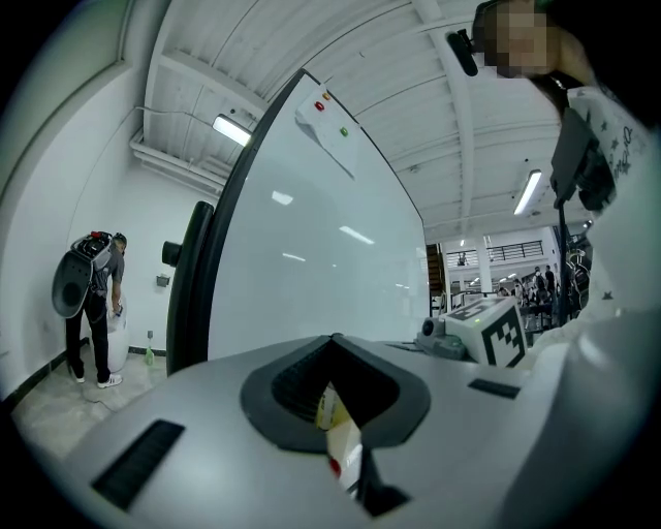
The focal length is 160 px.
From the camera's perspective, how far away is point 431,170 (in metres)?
1.647

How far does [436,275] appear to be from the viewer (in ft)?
11.784

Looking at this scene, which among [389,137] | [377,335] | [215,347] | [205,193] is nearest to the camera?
[215,347]

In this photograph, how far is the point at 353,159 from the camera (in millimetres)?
395

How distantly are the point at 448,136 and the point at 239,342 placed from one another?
220.8 cm

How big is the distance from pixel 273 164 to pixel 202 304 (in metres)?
0.205

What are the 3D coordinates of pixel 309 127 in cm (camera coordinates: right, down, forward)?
(-4.7, -29.2, 27.0)

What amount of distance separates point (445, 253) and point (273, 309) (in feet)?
14.823

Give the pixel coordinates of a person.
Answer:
(93, 301)

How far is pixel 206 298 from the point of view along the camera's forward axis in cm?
12.2

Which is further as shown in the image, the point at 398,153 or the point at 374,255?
the point at 398,153

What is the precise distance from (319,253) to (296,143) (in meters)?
0.209

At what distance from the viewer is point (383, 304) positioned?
407mm

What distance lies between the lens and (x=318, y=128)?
293 millimetres

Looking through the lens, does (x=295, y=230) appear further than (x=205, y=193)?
No

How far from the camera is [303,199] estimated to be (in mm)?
241

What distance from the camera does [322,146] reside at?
29.6 cm

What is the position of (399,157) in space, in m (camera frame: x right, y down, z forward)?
(0.821, -1.287, 1.587)
